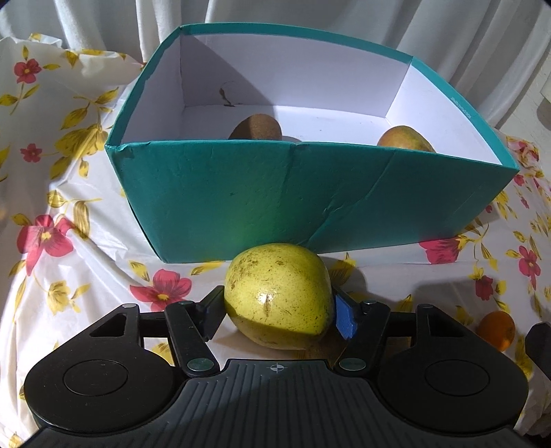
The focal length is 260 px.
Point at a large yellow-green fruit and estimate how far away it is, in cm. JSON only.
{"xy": [278, 297], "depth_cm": 11.1}
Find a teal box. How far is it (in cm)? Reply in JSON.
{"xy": [207, 196], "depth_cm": 11.7}
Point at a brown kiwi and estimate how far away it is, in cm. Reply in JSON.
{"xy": [261, 126], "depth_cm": 21.1}
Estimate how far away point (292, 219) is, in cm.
14.4
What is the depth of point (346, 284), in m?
0.18
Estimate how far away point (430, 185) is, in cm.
13.4
